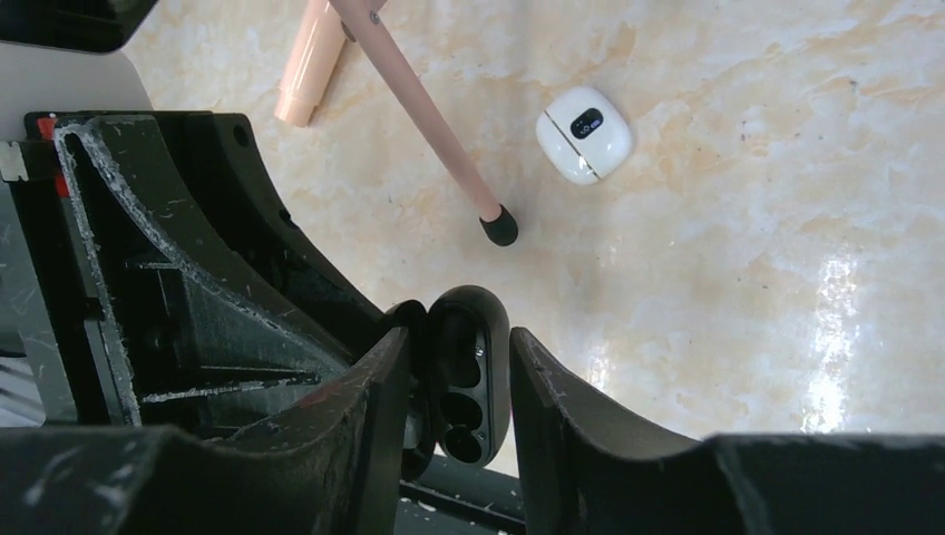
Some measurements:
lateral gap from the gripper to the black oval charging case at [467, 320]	Right 0.2 cm.
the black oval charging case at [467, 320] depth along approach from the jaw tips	0.6 cm.
